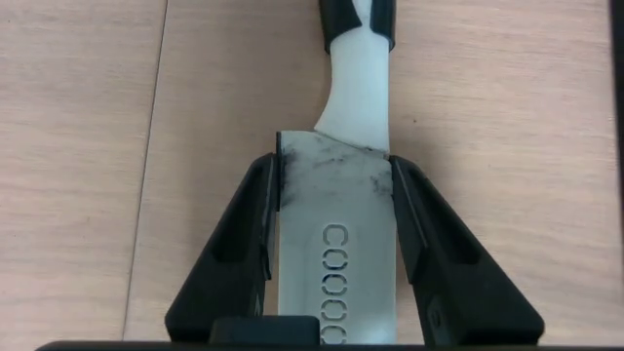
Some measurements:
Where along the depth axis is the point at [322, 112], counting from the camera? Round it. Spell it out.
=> Fourteen centimetres.
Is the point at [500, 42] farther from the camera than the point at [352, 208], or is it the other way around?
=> The point at [500, 42].
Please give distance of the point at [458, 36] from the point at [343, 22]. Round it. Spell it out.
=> Six centimetres.
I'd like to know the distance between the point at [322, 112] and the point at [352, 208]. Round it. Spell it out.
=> Five centimetres.
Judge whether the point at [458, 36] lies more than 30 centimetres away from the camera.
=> No.
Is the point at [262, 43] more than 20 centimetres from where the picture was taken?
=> No.
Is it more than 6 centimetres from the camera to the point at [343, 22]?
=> Yes.
